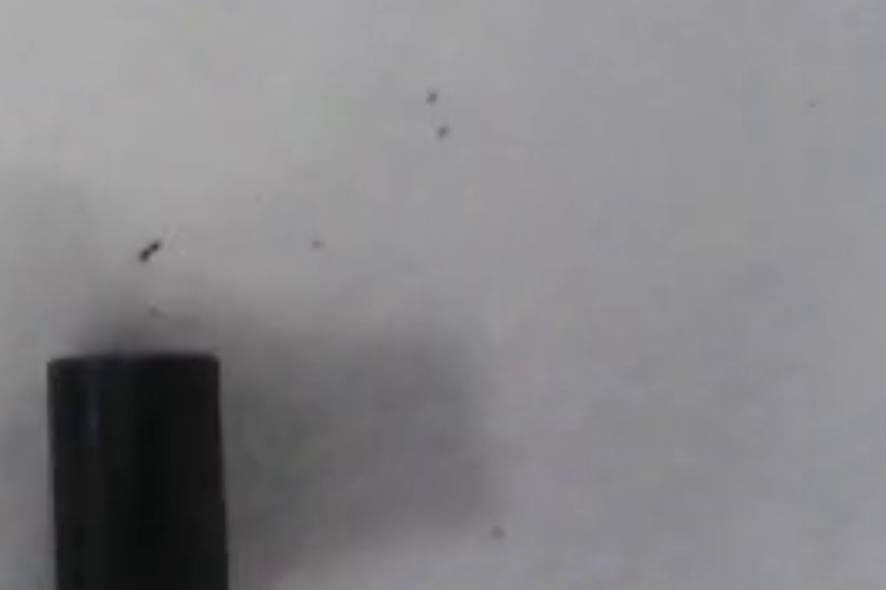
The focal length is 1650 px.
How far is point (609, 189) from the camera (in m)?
0.188
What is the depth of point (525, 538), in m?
0.182
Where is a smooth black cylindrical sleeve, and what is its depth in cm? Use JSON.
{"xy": [139, 517], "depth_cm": 15.9}
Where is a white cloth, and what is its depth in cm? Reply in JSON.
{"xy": [750, 162], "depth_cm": 19.2}
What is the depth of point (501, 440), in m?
0.183
